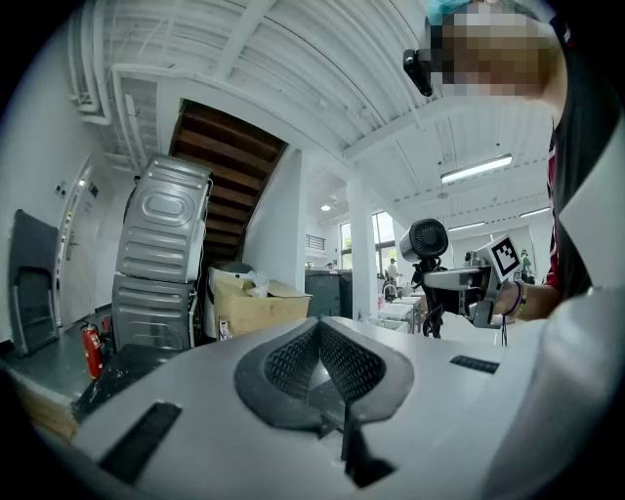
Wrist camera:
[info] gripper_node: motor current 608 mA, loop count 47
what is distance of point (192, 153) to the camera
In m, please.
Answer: 1.252
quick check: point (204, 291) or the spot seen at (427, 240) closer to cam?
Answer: spot seen at (427, 240)
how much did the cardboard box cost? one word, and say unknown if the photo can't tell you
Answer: unknown
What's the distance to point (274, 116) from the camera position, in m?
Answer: 1.110
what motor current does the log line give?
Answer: the log gives a motor current of 608 mA.
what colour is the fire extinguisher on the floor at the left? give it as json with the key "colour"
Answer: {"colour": "red"}
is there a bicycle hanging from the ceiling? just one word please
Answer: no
